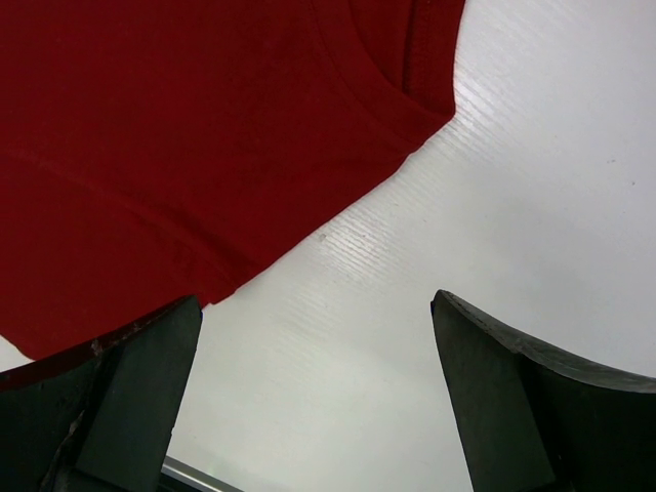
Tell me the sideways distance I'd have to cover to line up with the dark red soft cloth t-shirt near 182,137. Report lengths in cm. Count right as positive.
-7.6

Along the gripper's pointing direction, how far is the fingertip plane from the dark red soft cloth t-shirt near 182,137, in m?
0.111

